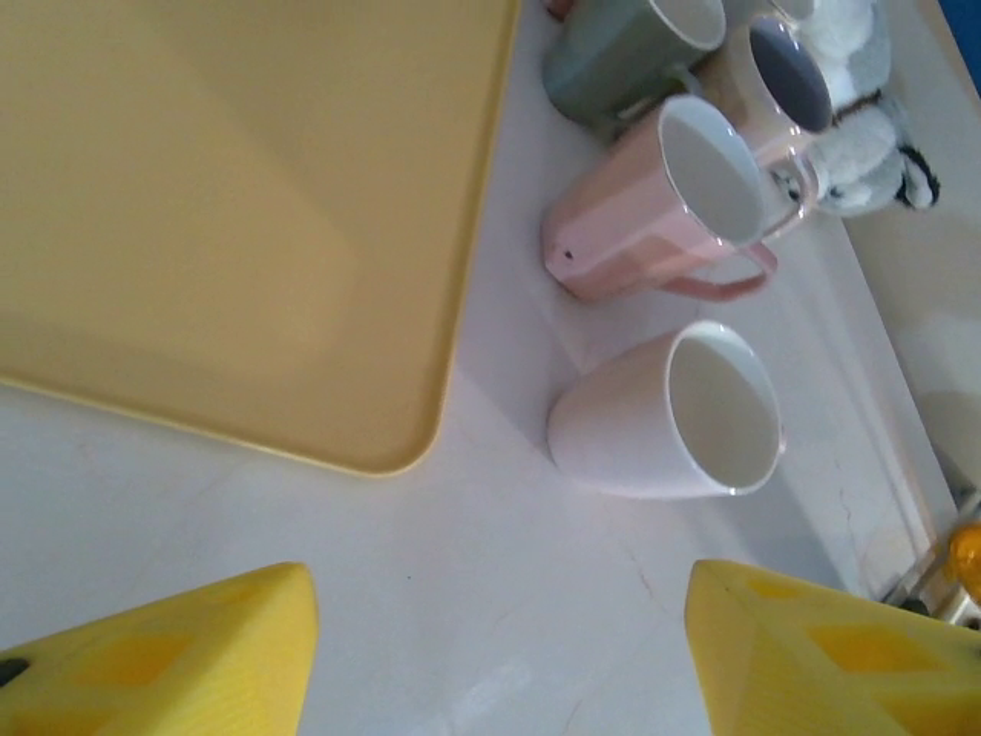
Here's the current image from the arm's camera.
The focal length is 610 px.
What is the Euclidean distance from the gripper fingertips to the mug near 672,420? The mug near 672,420 is 0.18 m away.
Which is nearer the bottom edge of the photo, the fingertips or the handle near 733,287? The fingertips are nearer the bottom of the photo than the handle near 733,287.
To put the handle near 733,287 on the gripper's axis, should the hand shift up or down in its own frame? Shift down.
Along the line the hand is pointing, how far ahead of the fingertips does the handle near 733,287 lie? Close to 0.27 m.
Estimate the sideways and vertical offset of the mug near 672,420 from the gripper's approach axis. It's 0.07 m right and 0.06 m down.
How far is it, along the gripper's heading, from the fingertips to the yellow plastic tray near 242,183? Something like 0.22 m.
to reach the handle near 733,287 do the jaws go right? Yes
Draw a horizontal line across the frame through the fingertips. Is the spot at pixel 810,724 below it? Yes.
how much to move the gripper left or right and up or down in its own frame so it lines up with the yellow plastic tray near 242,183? Go 0.12 m left and 0.03 m up.
